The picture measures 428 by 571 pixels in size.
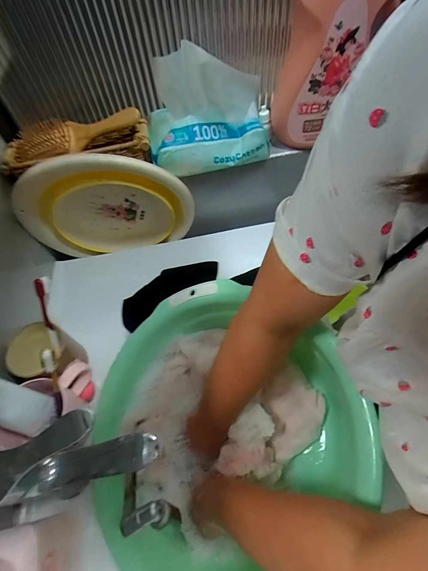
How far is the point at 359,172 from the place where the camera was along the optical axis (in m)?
0.184

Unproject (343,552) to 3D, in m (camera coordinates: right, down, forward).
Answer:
(0.087, 0.179, 0.198)

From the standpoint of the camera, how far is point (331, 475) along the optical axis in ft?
1.306

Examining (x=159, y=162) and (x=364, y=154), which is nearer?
(x=364, y=154)

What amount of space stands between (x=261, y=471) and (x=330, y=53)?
570 millimetres

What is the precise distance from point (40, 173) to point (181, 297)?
262 mm

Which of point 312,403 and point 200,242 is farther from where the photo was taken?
point 200,242

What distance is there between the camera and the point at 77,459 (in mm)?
309

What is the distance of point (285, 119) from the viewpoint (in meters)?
0.488

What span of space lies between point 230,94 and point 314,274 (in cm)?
37.1

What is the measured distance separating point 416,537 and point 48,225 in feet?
1.975

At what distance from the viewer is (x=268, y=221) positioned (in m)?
0.635

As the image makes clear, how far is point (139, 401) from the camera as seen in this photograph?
464mm

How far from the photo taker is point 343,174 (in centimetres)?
19.2

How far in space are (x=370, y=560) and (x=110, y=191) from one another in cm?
53.5

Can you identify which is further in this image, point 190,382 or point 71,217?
point 71,217

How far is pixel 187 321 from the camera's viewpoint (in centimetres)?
47.4

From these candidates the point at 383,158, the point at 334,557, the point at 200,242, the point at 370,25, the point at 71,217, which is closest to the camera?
the point at 383,158

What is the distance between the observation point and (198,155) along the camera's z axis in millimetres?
489

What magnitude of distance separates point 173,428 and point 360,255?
363 millimetres

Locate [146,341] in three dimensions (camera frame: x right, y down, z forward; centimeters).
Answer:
(-10.5, 8.8, 46.3)

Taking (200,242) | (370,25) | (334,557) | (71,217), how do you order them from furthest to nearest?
(200,242), (71,217), (370,25), (334,557)

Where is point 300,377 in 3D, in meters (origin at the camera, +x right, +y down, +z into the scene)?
(0.129, 0.137, 0.442)
